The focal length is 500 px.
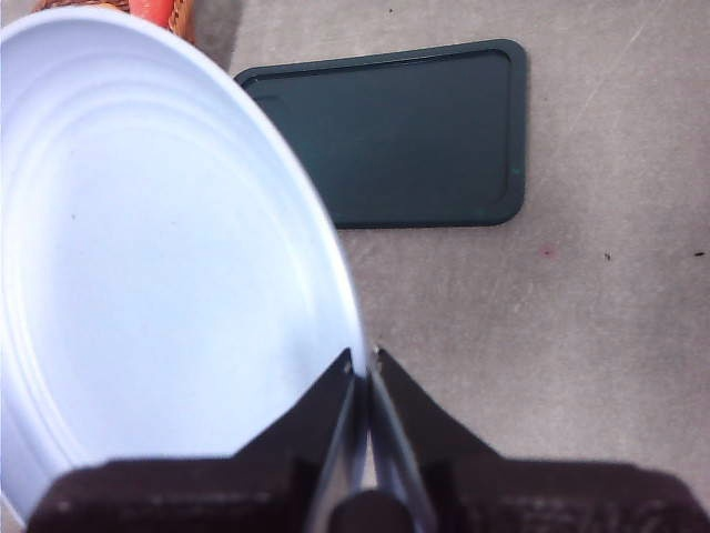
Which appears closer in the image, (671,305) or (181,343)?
(181,343)

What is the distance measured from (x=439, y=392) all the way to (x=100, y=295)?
21.9 cm

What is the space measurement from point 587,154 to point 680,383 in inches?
6.48

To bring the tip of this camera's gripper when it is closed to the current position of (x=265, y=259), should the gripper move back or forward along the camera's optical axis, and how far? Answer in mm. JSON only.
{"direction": "forward", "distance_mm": 18}

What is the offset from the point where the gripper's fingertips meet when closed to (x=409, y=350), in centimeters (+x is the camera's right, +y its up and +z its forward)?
(3.2, -3.3, 21.0)

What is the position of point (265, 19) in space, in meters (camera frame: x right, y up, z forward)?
(-0.098, 0.245, 0.502)

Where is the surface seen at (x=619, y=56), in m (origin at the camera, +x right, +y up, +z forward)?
(0.194, 0.159, 0.382)

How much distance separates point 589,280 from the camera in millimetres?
329

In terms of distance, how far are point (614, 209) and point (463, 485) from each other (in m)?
0.333

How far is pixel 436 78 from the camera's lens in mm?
416

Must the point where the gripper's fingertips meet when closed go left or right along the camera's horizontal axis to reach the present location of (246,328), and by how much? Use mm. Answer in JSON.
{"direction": "left", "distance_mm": 37}

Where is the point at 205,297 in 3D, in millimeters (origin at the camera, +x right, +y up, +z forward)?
(-52, -11, 164)

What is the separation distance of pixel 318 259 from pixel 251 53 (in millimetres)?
416

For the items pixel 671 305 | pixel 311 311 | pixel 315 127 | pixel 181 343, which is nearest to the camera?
pixel 311 311

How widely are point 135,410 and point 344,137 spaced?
0.964 ft

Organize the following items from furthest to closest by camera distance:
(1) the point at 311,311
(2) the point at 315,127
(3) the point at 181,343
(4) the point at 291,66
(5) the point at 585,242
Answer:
1. (4) the point at 291,66
2. (2) the point at 315,127
3. (5) the point at 585,242
4. (3) the point at 181,343
5. (1) the point at 311,311

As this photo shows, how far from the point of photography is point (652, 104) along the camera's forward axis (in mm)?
361

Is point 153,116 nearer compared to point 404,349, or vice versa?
point 153,116

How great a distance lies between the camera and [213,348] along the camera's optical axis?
6.59 inches

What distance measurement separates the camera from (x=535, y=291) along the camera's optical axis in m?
0.336

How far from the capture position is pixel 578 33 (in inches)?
15.67

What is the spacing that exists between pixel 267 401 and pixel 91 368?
7.5 cm

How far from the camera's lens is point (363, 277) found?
373mm

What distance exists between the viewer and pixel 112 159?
165mm

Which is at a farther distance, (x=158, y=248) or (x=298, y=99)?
(x=298, y=99)

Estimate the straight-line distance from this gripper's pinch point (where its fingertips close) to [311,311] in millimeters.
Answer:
25

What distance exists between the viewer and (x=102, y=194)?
0.170 metres
